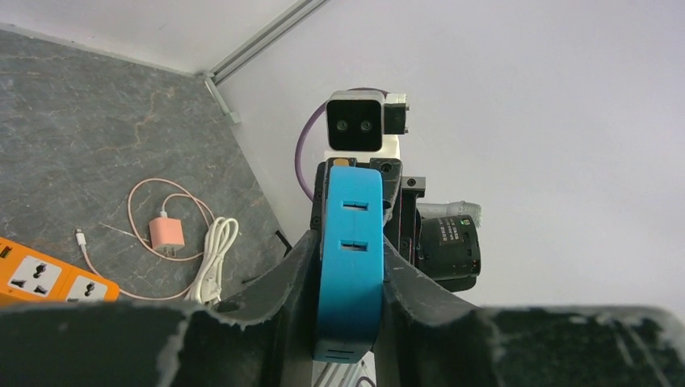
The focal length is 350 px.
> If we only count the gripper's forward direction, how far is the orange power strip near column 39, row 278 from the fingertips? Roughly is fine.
Something like 0.08 m.
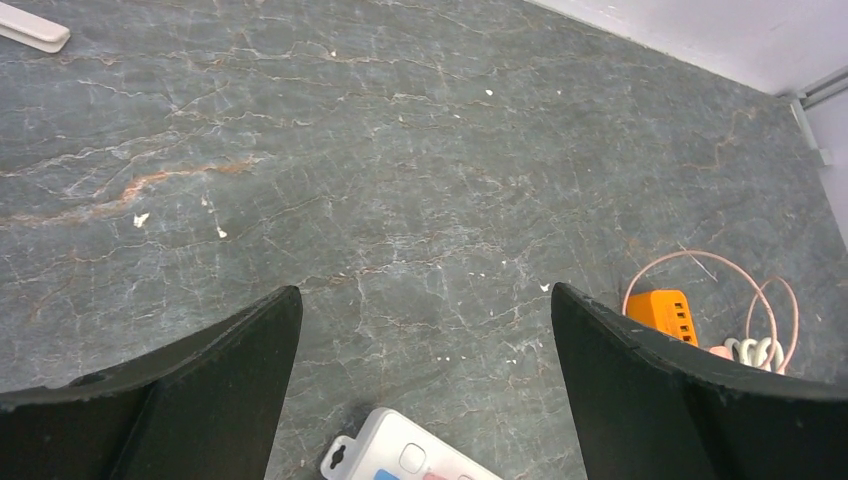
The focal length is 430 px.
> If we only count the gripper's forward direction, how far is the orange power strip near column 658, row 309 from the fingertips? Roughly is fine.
Something like 0.12 m.
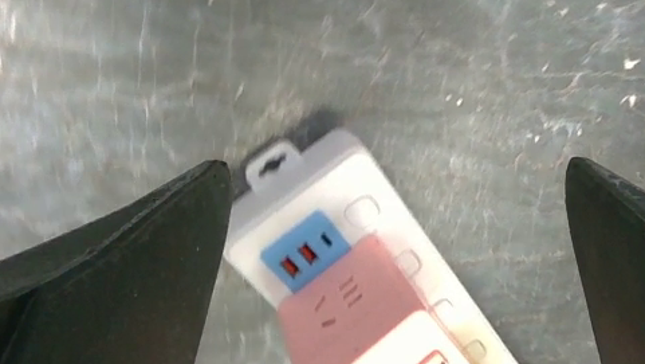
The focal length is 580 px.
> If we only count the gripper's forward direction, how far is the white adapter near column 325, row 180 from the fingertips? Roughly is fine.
Something like 0.06 m.
